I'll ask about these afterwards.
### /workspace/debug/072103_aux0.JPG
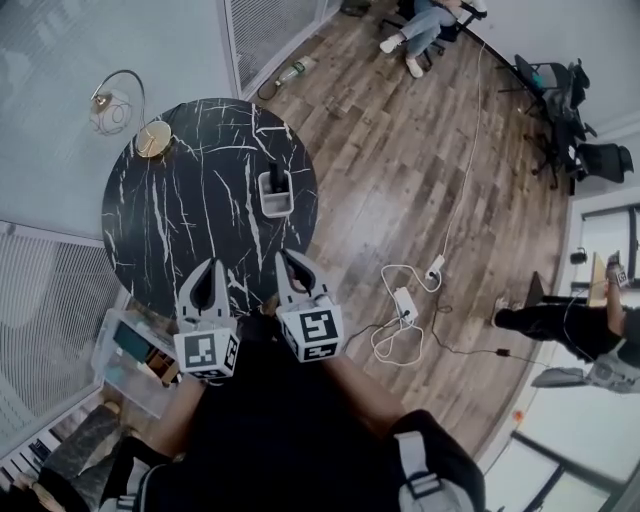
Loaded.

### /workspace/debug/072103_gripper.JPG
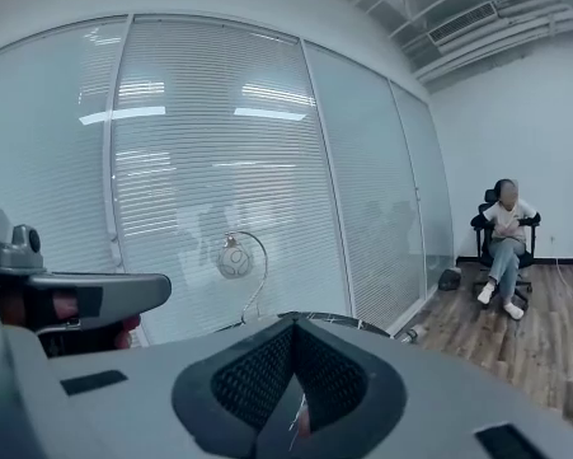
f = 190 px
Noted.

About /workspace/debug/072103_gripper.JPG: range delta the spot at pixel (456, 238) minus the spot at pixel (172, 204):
140.9 centimeters
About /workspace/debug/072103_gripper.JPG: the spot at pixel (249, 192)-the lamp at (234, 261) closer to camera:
the lamp at (234, 261)
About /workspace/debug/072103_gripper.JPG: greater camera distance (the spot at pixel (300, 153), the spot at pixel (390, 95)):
the spot at pixel (390, 95)
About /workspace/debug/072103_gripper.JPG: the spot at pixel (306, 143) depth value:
102.6 centimeters
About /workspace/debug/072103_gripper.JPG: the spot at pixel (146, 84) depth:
64.4 centimeters
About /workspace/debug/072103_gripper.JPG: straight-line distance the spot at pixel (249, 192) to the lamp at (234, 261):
36.5 centimeters
